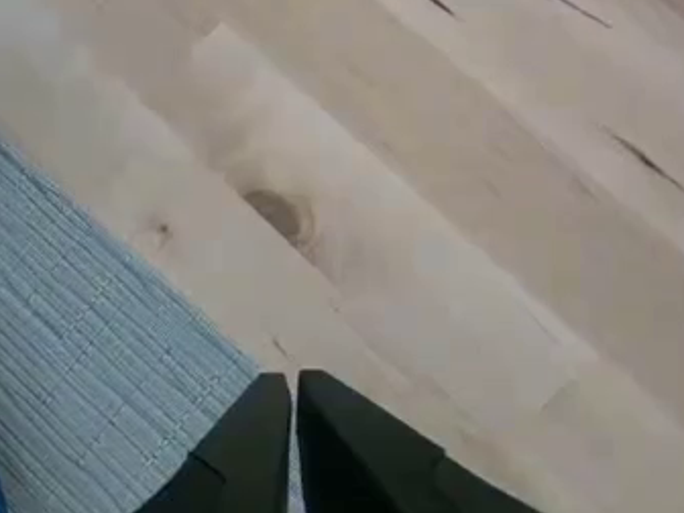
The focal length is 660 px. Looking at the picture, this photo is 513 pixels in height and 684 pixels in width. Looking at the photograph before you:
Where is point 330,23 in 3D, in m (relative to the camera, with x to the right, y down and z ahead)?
(-0.005, -0.085, 0.249)

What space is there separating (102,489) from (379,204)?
0.139 meters

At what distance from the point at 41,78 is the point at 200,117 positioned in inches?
2.65

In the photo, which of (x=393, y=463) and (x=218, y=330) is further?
(x=218, y=330)

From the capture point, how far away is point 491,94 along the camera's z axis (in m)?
0.244

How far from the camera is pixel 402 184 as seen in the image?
0.781ft

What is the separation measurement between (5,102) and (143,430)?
0.457ft

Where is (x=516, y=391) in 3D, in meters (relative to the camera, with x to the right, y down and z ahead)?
(0.055, 0.044, 0.226)

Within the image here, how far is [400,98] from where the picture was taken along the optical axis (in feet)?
0.799

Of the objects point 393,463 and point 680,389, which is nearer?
point 393,463

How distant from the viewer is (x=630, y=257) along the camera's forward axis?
0.767 ft

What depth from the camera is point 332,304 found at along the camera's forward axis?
9.07 inches

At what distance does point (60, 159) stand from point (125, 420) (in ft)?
0.334

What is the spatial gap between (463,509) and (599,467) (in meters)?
0.179

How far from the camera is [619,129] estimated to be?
241mm

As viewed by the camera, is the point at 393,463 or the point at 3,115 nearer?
the point at 393,463

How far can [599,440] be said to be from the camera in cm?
22.4

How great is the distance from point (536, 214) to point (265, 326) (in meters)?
0.099

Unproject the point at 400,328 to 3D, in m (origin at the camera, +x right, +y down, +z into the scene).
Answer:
(0.019, 0.025, 0.229)

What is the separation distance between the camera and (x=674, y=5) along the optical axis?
24.8 centimetres

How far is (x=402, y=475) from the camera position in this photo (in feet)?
0.228
